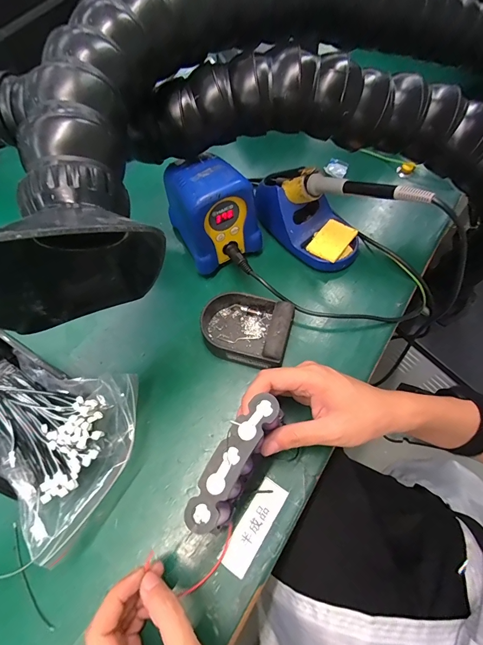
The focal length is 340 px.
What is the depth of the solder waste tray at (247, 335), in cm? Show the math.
Edge pixels: (201, 316), (288, 338)
True size ≈ 10.4 cm
Apparent size = √((288 - 201)² + (338 - 316)²) = 90 px
Distance = focal length · true size / apparent size = 340 · 10.4 / 90 = 39.3 cm
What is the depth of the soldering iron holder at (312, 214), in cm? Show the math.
Edge pixels: (276, 172), (332, 272)
True size ≈ 14.5 cm
Apparent size = √((332 - 276)² + (272 - 172)²) = 115 px
Distance = focal length · true size / apparent size = 340 · 14.5 / 115 = 42.9 cm
